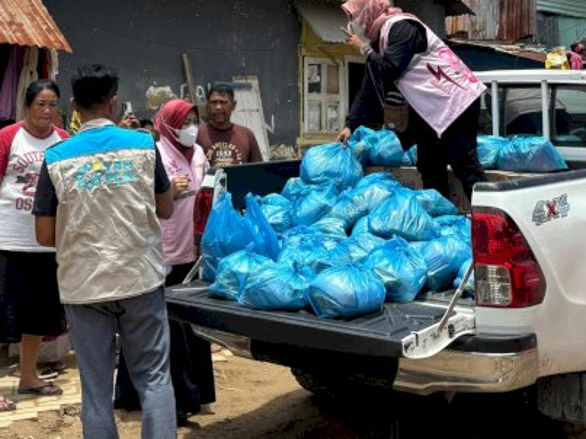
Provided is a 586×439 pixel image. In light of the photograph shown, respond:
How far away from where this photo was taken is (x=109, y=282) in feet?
9.60

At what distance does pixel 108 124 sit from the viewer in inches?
121

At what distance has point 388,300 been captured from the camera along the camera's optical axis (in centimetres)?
316

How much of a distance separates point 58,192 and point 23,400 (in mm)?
2351

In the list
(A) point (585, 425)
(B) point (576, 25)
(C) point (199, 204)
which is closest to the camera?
(A) point (585, 425)

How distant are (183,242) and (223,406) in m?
1.11

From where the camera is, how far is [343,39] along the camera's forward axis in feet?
31.0

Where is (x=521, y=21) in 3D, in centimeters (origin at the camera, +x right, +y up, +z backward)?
(483, 420, -1595)

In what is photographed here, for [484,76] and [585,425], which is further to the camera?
[484,76]

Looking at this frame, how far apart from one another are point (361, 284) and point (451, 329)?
0.38 meters

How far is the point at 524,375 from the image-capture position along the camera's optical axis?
2.82m

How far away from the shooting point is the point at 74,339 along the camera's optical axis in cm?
306

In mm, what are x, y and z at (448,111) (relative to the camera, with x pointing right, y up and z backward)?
(865, 602, -4204)

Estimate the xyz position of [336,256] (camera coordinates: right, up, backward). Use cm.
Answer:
(19, -16, -330)

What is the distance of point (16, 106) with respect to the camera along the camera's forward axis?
651 cm

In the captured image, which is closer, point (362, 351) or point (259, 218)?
point (362, 351)

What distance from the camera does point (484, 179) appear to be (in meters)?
4.18

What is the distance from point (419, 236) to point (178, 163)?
1.54 meters

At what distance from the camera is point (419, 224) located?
357cm

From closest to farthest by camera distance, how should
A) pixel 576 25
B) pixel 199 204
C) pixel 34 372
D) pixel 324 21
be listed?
1. pixel 199 204
2. pixel 34 372
3. pixel 324 21
4. pixel 576 25

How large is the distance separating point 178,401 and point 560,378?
2131 mm

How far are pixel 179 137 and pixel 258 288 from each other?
1.52 meters

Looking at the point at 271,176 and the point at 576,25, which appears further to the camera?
the point at 576,25
